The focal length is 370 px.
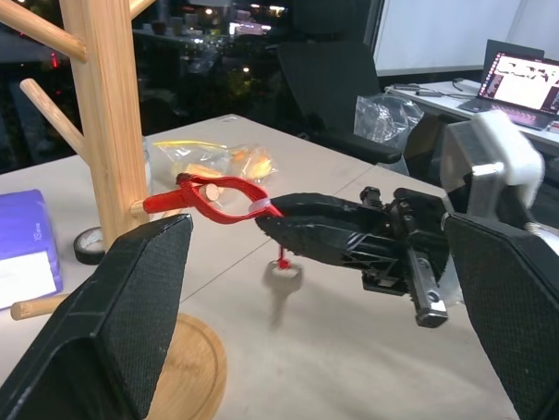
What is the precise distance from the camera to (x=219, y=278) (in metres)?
0.408

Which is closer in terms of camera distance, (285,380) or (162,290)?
(162,290)

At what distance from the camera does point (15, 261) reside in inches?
13.03

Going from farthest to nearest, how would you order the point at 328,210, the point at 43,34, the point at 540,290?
the point at 328,210 > the point at 43,34 > the point at 540,290

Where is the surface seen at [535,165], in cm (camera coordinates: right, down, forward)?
(11.5, -2.0, 16.0)

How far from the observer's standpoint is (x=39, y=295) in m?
0.355

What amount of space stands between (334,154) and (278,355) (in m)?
0.536

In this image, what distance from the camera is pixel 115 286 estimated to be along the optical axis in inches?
2.56

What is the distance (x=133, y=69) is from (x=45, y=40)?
37 millimetres

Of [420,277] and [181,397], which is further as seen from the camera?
[181,397]

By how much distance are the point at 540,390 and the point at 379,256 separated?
12.1 centimetres

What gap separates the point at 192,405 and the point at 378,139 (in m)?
1.252

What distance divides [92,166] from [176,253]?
0.137 meters

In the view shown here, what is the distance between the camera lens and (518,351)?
0.070 metres

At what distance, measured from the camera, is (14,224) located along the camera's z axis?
359 mm

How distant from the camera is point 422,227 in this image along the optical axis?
0.185 m

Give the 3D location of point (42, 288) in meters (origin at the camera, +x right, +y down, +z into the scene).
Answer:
(-0.230, 0.076, 0.354)

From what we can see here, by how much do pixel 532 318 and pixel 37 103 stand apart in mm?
244

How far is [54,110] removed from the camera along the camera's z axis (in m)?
0.206

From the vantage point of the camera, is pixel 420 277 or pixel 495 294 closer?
pixel 495 294

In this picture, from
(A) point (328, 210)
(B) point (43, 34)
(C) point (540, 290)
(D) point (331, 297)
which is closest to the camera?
(C) point (540, 290)

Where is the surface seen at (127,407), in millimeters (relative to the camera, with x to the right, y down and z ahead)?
(-28, 36, 66)

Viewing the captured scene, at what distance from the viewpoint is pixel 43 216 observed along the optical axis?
14.56 inches
